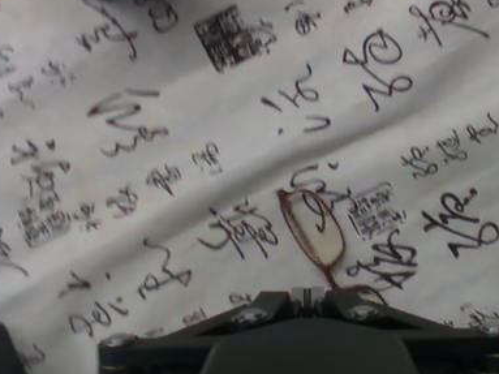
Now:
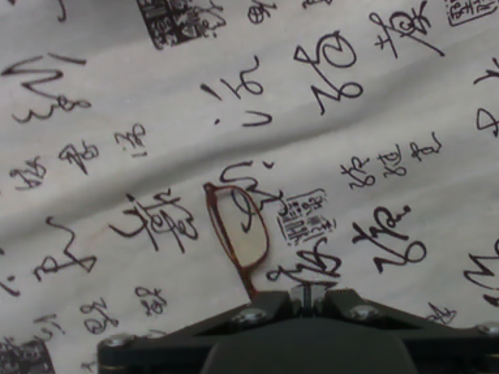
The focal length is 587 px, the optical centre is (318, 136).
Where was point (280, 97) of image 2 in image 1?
[335, 100]
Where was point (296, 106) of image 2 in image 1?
[351, 106]
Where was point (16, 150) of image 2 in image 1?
[109, 181]
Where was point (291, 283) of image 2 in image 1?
[370, 275]
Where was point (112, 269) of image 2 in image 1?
[206, 280]
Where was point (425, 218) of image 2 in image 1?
[493, 198]
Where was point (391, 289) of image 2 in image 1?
[470, 273]
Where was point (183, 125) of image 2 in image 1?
[250, 139]
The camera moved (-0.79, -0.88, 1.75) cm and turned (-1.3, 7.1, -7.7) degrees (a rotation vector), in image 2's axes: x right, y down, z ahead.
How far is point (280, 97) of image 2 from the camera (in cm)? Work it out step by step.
Same point in image 1: (335, 100)
Lens distortion: small
Without the rotation = (335, 100) rotated by (1.3, -7.1, 7.7) degrees = (268, 84)
Parallax in y = 84 - 97 = -13 px
Pixels from centre = 84 - 136 = -52 px
Depth = (focal length * move down - pixels from centre * move ahead) / parallax = (587 * (-0.88) - (-52) * 1.75) / (-13) = (-516.56 - (-91)) / (-13) = -425.56 / (-13) = 32.7 cm
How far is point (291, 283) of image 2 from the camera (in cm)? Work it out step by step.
Same point in image 1: (370, 275)
Lens distortion: small
Without the rotation = (370, 275) rotated by (1.3, -7.1, 7.7) degrees = (279, 262)
Parallax in y = 262 - 283 = -21 px
Pixels from centre = 262 - 136 = 126 px
Depth = (focal length * move down - pixels from centre * move ahead) / parallax = (587 * (-0.88) - 126 * 1.75) / (-21) = (-516.56 - 220.5) / (-21) = -737.06 / (-21) = 35.1 cm
